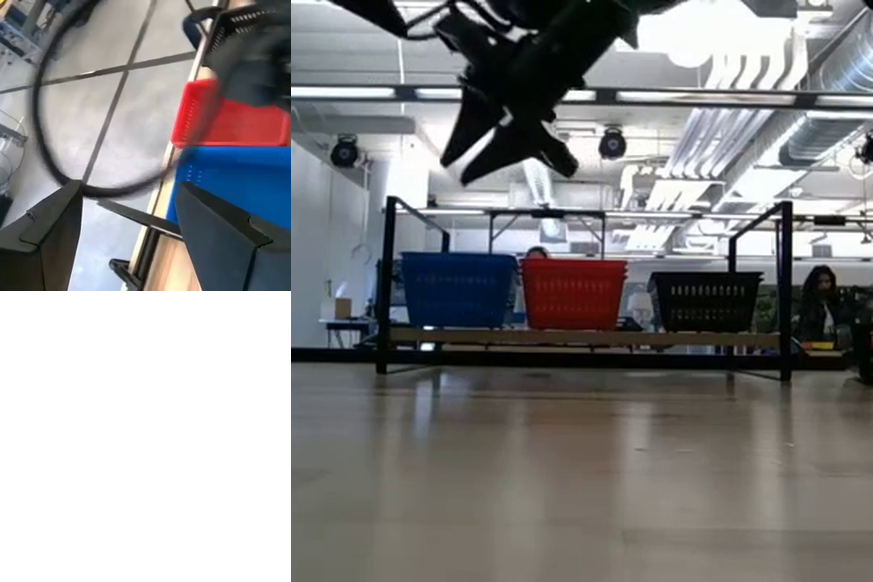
To point the jaws dead-on at the blue basket located at (246,194), how much should they move horizontally and vertically in the tool frame (cm)? 18.1 right; 13.2 down
Which direction, left or right, aligns the end effector with the red basket located at (230,121)? right
From the tips of the fingers, how far forward along the approach axis is the red basket located at (230,121) (cm)? Number only. 33.0
How far forward until the jaws are level with the blue basket located at (246,194) (cm)? Number only. 22.8
